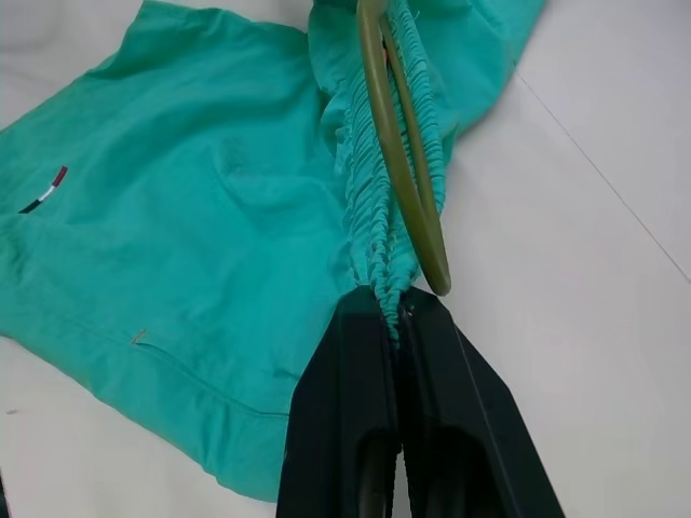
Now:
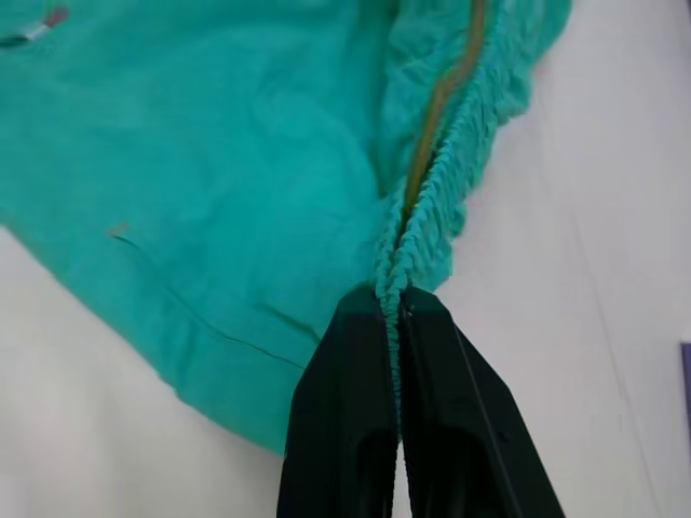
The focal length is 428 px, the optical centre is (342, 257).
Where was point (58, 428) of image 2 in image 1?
out of view
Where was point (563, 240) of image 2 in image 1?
[659, 274]
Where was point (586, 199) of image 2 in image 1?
[669, 220]
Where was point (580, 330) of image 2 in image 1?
out of view
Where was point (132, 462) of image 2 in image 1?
out of view
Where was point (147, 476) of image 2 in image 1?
out of view
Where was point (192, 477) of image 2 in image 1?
out of view
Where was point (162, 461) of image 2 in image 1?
out of view
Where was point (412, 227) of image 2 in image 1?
moved
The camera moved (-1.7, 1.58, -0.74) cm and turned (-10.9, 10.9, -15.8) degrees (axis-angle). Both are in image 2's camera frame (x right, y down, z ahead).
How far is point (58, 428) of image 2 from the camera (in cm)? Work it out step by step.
Same point in image 1: out of view, so can't triangulate
Depth: about 16.6 cm
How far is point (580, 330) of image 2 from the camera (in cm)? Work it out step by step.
Same point in image 1: out of view, so can't triangulate
Depth: about 29.8 cm
